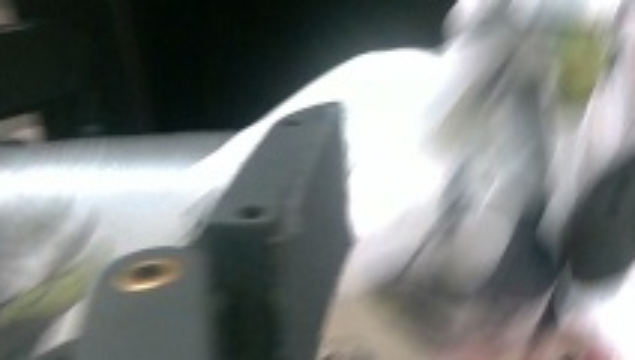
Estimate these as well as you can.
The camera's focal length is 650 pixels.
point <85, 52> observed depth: 1.2 m.
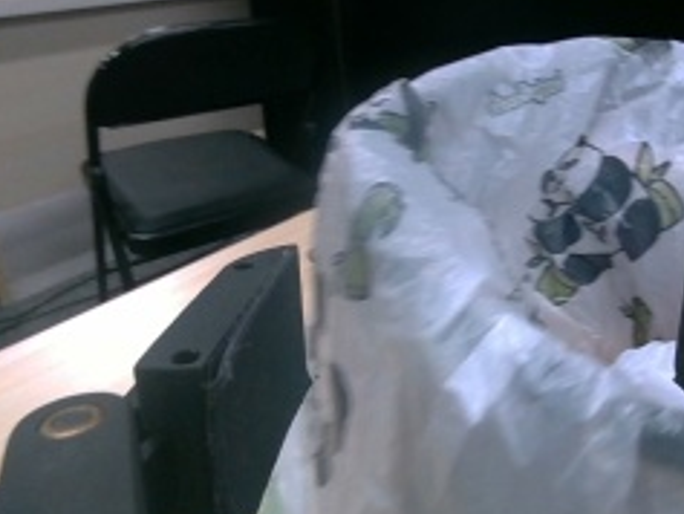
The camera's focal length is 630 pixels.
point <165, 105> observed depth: 1.1 m.
